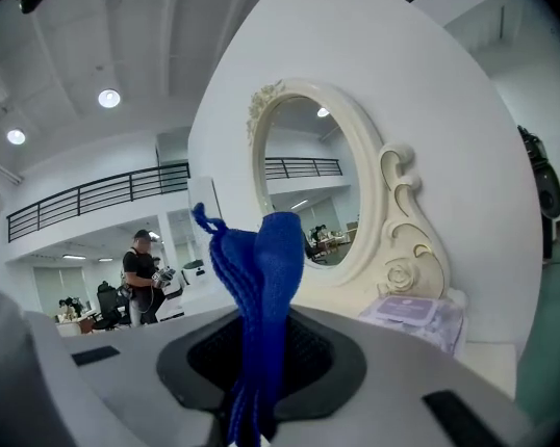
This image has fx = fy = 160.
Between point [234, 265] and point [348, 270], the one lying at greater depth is point [348, 270].
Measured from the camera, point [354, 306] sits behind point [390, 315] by 162 mm.
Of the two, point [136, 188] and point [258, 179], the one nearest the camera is point [258, 179].
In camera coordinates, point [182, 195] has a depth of 3303 mm.
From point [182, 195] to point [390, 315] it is 4047 mm.
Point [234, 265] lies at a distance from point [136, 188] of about 4461 mm.
